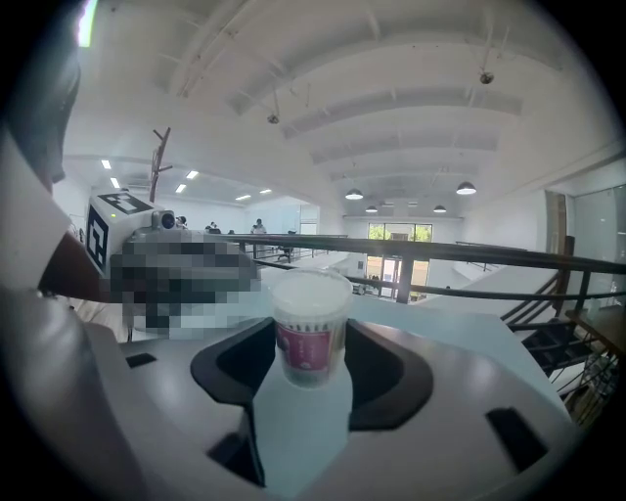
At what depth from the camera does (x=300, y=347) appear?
0.081 metres

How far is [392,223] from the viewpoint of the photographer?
20.133 feet

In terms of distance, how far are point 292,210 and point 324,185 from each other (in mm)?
1707

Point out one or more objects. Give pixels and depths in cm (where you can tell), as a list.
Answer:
- lid [310,292]
- tabletop [460,334]
- container [310,334]: 7.7 cm

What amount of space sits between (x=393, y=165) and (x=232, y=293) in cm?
581.0

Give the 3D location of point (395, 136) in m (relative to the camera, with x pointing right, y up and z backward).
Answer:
(2.251, 3.024, -3.152)

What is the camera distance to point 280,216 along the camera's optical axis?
6.378 metres

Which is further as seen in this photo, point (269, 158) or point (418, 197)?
point (418, 197)

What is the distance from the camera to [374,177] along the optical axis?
16.736 ft

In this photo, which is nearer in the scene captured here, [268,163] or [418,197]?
[268,163]

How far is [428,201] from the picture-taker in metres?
5.172

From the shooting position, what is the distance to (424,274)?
19.945 feet

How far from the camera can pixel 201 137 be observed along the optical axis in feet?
6.949

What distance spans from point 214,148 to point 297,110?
2.055 m

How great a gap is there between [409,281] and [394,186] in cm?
602.3

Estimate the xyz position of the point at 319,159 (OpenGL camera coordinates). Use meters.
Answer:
(0.222, 3.071, -4.746)

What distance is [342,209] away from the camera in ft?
22.394

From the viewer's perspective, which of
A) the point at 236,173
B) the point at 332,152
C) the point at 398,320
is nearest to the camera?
the point at 398,320
